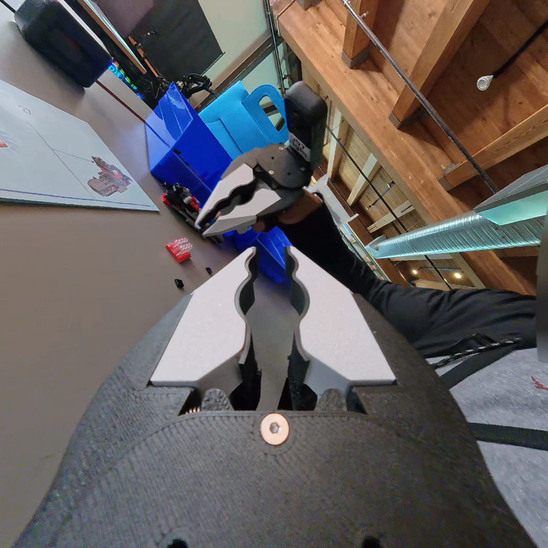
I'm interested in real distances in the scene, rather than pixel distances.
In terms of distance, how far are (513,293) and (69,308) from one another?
53.2 centimetres

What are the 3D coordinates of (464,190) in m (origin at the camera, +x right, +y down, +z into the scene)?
(2.814, -1.233, 3.396)

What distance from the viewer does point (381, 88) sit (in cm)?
355.5

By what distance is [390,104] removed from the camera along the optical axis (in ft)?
11.633

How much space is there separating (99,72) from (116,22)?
13.586ft

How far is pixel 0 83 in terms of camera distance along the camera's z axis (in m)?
0.187

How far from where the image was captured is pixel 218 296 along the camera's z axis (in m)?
0.094

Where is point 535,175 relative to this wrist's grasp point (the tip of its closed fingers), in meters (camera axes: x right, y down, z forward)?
(1.959, -0.722, 1.569)

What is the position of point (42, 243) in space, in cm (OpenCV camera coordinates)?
(-13.8, -1.8, 13.7)

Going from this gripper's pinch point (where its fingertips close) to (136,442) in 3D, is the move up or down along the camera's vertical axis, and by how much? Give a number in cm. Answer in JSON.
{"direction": "down", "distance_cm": 5.2}

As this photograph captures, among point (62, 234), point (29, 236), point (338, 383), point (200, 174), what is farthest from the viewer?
point (200, 174)

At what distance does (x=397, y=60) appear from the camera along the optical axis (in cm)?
312.4

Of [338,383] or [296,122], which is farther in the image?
[296,122]

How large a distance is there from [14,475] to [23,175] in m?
0.171

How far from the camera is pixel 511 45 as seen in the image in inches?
80.24

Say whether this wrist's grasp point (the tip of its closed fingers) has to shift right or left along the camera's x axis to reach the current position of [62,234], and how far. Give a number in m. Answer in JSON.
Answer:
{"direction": "left", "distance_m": 0.140}

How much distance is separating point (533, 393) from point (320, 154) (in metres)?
0.322

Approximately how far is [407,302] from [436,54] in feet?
10.754

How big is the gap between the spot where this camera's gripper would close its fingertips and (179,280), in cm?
12.5

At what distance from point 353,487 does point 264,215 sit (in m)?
0.256

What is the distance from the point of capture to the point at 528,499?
0.153 metres

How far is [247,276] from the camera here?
106 millimetres

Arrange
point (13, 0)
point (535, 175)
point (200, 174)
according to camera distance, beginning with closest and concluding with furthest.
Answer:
1. point (13, 0)
2. point (200, 174)
3. point (535, 175)

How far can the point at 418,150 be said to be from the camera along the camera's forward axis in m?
3.502

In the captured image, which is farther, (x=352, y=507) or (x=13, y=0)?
(x=13, y=0)

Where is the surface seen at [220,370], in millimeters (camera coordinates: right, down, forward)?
(-16, 28, 67)

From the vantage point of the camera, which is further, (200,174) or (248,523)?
(200,174)
